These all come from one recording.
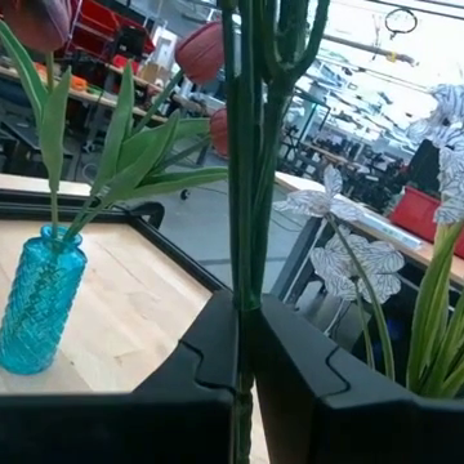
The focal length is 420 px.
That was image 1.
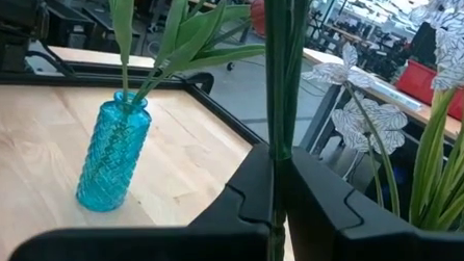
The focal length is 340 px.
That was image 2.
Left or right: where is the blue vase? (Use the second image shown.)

left

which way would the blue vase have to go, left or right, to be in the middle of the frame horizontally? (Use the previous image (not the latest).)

right

